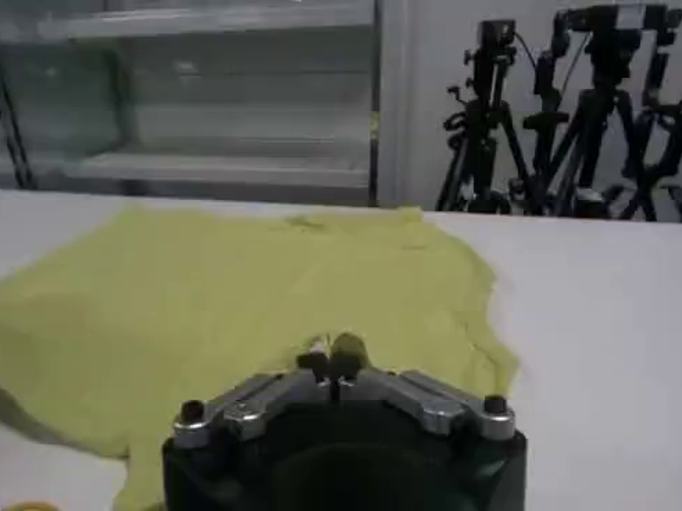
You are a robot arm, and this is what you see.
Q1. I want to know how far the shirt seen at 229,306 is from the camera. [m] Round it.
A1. 0.43 meters

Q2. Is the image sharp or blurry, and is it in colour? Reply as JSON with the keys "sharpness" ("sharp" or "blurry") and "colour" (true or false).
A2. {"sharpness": "blurry", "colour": true}

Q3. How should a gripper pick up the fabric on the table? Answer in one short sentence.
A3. Pinch a raised fold or an edge of it gently, then lift slowly.

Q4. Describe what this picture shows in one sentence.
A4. A robot gripper is over a yellow-green piece of fabric spread on a white table, with empty-looking shelves and black tripods in the background.

